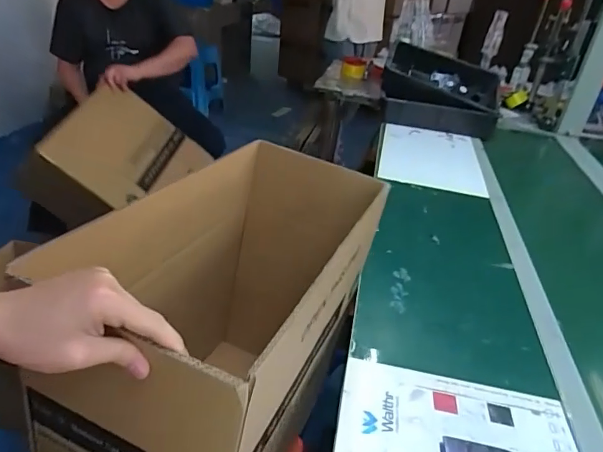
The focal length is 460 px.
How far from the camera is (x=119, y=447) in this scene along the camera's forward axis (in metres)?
0.437

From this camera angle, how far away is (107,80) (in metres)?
1.593

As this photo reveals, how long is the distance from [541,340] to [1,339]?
2.370 ft

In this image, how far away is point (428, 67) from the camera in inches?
63.97

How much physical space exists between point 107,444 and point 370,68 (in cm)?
193.1

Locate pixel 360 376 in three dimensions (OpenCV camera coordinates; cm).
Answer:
(8.2, 20.9, 62.9)

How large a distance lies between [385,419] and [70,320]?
16.24 inches

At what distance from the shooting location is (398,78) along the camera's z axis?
155.2 centimetres

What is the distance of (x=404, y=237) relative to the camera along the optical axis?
954 mm

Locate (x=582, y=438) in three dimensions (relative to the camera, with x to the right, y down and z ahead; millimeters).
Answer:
(363, 275, 588)

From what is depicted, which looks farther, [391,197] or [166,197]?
[391,197]

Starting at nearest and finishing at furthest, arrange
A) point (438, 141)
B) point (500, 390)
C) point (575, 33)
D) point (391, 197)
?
point (500, 390) → point (391, 197) → point (438, 141) → point (575, 33)

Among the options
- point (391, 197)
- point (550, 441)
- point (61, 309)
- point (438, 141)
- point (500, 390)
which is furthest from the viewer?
point (438, 141)

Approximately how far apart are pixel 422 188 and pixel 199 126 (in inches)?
40.19

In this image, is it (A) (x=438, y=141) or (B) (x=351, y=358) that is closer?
(B) (x=351, y=358)

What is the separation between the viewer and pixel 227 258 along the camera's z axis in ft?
2.296

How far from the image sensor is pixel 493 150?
1.744 m

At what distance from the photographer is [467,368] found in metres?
0.666

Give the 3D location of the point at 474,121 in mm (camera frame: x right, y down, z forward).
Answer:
(572, -346, 1501)

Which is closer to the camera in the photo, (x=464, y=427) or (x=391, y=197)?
(x=464, y=427)

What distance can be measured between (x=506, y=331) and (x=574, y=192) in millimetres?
1250

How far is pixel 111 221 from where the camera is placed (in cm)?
64.7

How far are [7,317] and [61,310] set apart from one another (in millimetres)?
36
